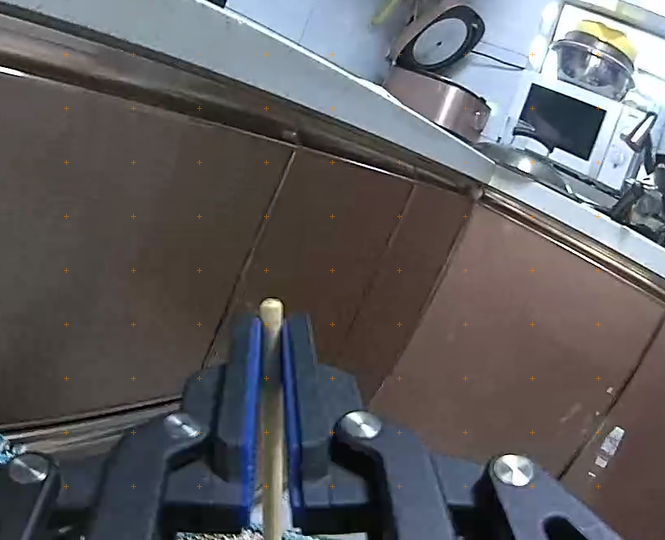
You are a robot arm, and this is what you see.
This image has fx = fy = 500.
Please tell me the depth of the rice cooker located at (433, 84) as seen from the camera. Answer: 127.5cm
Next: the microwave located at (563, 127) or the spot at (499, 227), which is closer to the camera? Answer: the spot at (499, 227)
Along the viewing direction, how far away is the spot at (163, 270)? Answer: 40.1cm
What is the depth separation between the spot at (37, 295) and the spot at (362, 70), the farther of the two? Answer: 107.4cm
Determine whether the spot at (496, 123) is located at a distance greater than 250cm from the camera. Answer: no
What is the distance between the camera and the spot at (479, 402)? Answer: 95.8cm
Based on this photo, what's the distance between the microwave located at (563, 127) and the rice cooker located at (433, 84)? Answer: 42.6cm
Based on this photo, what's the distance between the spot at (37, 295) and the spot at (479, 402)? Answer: 86.1cm
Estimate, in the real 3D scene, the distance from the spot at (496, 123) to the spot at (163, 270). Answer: 132.3cm
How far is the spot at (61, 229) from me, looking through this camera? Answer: 30.2cm
